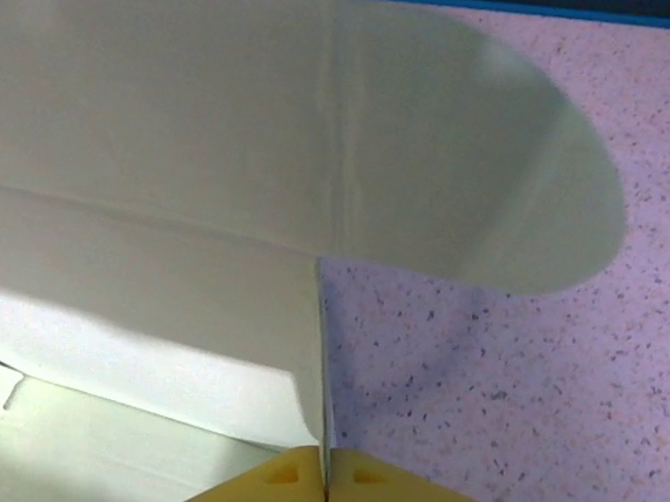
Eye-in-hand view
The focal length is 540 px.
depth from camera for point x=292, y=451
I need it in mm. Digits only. 87
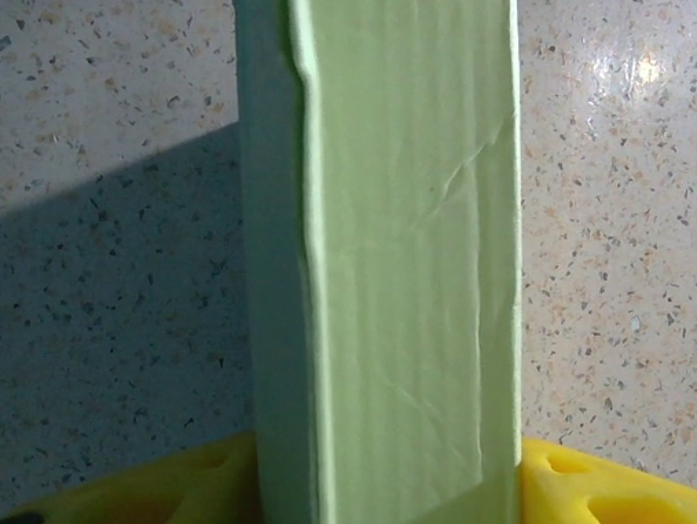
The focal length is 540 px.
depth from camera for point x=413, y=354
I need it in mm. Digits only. 71
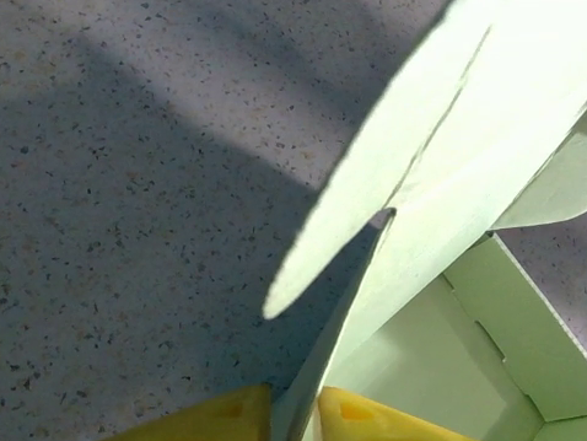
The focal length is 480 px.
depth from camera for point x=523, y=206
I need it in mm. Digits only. 215
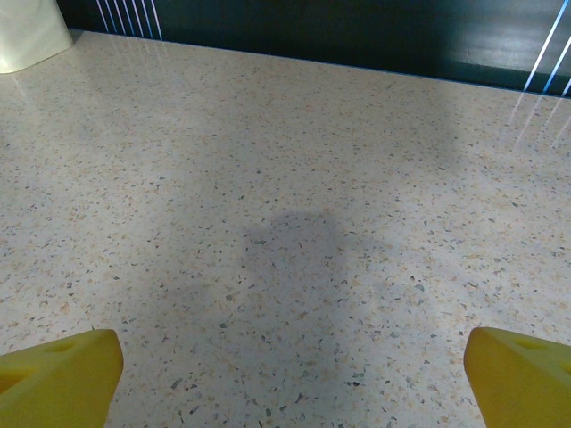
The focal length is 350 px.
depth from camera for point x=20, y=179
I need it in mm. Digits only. 288
